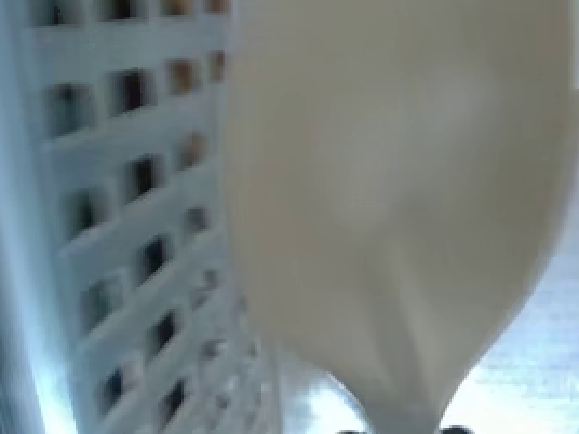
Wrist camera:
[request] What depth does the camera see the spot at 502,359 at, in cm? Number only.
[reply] 18
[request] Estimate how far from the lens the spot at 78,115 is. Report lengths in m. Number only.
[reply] 0.10
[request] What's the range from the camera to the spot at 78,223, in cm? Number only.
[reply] 10
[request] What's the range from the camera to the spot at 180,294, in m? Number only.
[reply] 0.13
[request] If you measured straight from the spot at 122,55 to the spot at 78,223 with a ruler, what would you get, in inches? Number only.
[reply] 1
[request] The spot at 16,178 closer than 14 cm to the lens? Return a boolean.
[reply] true
